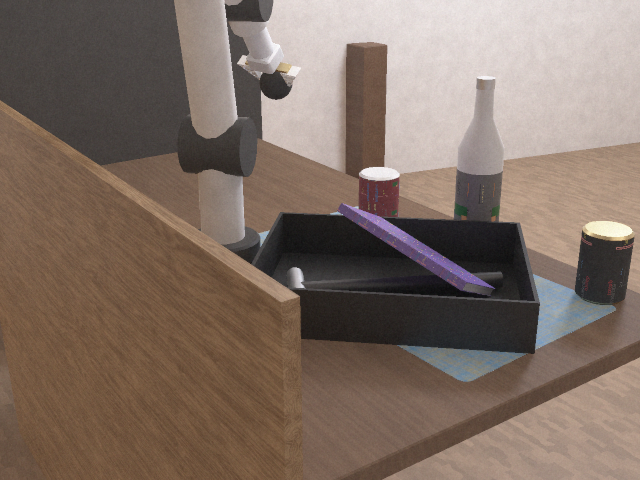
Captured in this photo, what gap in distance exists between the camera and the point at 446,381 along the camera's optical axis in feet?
3.302

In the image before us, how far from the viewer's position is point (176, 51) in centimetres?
192.1

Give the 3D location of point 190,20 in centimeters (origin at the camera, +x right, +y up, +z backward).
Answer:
(-18.8, 31.9, -116.6)

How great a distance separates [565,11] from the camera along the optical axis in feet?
13.364

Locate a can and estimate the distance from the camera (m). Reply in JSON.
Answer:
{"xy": [604, 262], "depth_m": 1.172}

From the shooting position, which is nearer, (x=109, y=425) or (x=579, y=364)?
(x=579, y=364)

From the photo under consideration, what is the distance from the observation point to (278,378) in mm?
740

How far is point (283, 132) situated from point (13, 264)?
220.5cm

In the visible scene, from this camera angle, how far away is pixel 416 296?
1061mm

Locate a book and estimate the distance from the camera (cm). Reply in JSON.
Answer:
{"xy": [417, 251], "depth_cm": 112.3}

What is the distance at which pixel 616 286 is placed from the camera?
1185 millimetres

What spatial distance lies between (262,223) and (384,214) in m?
0.240

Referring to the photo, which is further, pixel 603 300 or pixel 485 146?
pixel 485 146

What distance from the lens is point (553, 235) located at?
3238 millimetres

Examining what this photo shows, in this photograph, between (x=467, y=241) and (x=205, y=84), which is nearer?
(x=205, y=84)

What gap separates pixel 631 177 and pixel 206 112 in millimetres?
3203

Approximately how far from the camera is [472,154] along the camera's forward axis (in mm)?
1299

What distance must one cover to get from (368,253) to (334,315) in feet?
0.973

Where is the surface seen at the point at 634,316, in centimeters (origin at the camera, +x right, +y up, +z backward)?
(45.8, -11.1, -116.7)
